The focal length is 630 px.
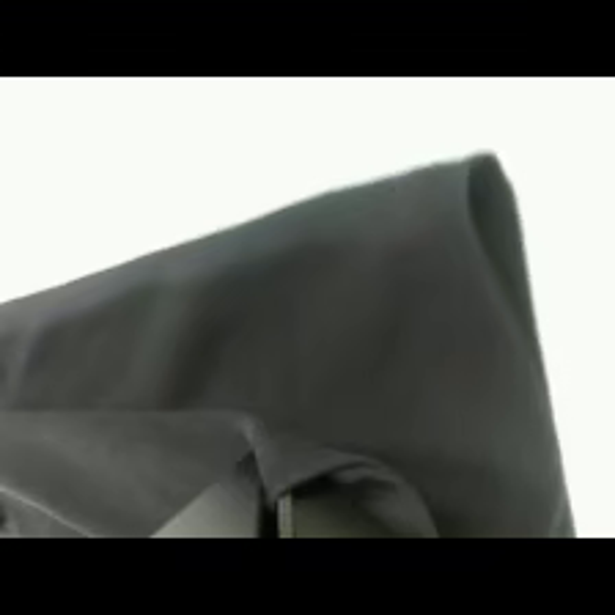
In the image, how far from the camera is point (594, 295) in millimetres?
169

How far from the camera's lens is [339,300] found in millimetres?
192

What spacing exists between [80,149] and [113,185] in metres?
0.027

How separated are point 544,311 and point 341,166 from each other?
0.079 metres

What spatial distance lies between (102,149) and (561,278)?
0.208m

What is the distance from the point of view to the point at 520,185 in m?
0.172

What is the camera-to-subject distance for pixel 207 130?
244 mm

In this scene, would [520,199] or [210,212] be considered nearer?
[520,199]

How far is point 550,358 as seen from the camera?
0.595 ft

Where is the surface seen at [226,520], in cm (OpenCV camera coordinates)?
(-0.9, 3.9, 13.8)

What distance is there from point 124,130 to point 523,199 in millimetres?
178

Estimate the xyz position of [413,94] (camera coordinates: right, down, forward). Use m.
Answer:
(0.042, -0.072, 0.183)

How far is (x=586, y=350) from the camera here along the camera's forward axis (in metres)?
0.175

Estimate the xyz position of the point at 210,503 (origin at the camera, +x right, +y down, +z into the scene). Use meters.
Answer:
(-0.013, 0.038, 0.148)

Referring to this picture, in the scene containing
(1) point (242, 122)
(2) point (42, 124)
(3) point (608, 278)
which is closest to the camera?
(3) point (608, 278)

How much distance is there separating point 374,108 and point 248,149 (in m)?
0.057

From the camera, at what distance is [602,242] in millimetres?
163

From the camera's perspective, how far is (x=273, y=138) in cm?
22.4

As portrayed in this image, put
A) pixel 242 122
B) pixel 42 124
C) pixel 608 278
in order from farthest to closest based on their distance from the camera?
1. pixel 42 124
2. pixel 242 122
3. pixel 608 278

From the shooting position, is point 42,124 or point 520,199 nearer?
point 520,199

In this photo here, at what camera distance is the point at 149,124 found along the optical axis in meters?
0.266

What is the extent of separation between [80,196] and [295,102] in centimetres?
14.4

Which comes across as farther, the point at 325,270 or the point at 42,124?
the point at 42,124
